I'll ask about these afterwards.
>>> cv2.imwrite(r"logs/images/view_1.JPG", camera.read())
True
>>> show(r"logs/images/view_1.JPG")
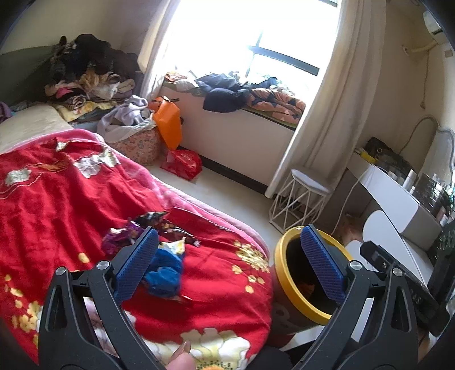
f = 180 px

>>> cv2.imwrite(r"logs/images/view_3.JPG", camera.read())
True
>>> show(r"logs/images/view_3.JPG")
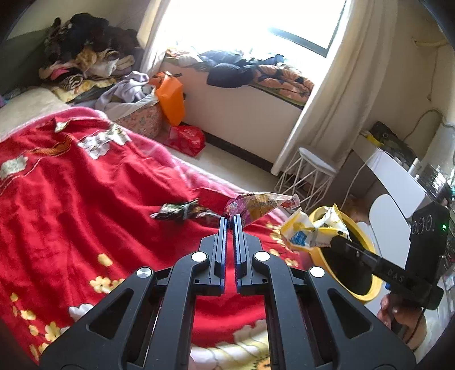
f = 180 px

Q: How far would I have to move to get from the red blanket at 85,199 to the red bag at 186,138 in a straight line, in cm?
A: 122.6 cm
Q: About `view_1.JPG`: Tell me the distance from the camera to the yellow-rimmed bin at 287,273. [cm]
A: 26.3 cm
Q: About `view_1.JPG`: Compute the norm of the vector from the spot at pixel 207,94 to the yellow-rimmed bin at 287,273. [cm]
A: 150.4 cm
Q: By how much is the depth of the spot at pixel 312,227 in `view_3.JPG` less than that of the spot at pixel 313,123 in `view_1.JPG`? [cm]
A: 91.5 cm
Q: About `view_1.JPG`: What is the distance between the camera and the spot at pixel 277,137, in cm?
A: 137.2 cm
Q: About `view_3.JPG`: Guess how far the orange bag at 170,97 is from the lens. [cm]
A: 121.0 cm
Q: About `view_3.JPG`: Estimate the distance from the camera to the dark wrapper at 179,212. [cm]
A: 21.5 cm
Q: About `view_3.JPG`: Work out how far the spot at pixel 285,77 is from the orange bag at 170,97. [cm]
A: 92.5 cm
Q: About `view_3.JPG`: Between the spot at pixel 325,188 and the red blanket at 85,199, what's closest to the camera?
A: the red blanket at 85,199
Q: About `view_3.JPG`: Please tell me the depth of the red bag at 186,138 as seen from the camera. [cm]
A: 136.5 cm
